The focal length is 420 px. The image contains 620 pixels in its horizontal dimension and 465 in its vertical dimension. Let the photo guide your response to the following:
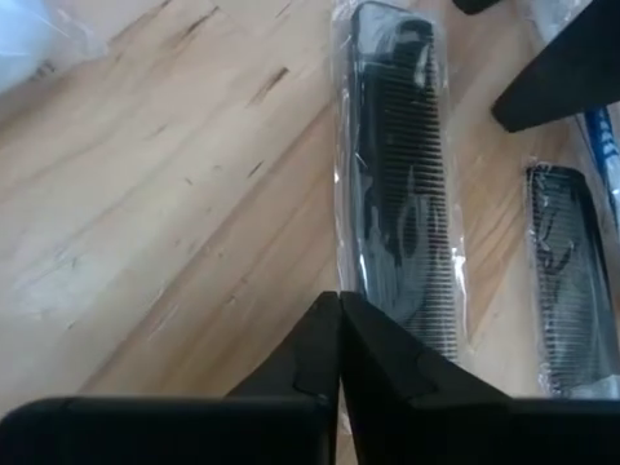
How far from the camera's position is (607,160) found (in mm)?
146

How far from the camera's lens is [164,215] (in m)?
0.095

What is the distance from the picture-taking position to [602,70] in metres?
0.112

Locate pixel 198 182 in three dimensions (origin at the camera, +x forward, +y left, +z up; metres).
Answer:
(0.100, 0.027, 0.012)

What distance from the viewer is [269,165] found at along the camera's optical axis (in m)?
0.108

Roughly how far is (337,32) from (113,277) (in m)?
0.094

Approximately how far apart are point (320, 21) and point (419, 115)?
0.134ft

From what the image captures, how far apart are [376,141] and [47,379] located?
9.9 cm

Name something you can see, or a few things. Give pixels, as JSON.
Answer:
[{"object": "clear sleeve", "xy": [406, 182]}]

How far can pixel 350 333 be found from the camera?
0.085m

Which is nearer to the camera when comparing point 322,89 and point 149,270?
point 149,270

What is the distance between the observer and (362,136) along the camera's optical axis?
0.120m

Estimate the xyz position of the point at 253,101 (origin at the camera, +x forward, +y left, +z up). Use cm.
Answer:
(11.1, 1.5, 3.5)

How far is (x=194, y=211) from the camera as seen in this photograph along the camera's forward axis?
98mm

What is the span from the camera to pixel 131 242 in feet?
0.303

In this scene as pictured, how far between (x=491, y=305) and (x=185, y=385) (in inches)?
3.59

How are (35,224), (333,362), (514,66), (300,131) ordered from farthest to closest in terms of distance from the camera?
(514,66) → (300,131) → (35,224) → (333,362)

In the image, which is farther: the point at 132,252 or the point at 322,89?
the point at 322,89
